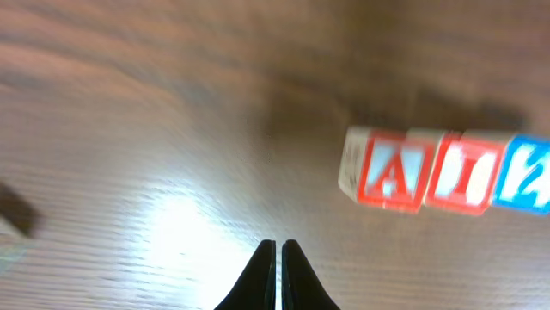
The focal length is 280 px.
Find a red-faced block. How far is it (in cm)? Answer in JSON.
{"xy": [468, 158], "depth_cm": 11.4}
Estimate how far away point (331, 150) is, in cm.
14.2
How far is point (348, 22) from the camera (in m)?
0.13
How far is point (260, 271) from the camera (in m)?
0.07
